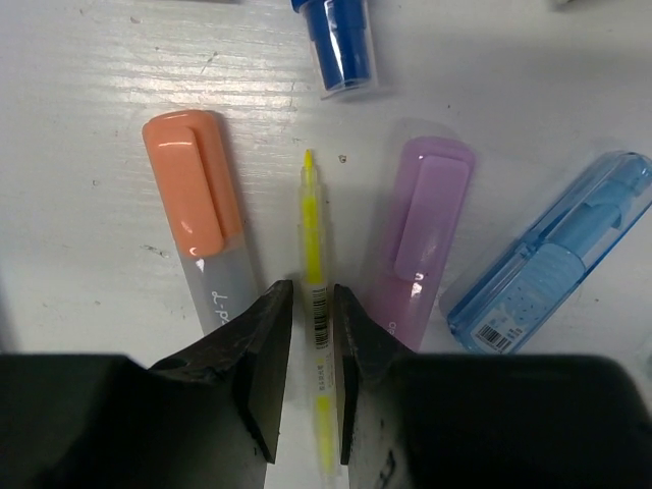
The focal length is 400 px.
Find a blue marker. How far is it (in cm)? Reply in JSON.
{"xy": [512, 300], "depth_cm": 13.6}
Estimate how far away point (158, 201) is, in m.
0.141
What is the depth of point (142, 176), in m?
0.139
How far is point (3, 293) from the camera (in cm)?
15.5
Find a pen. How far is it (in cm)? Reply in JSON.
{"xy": [184, 147], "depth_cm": 12.0}
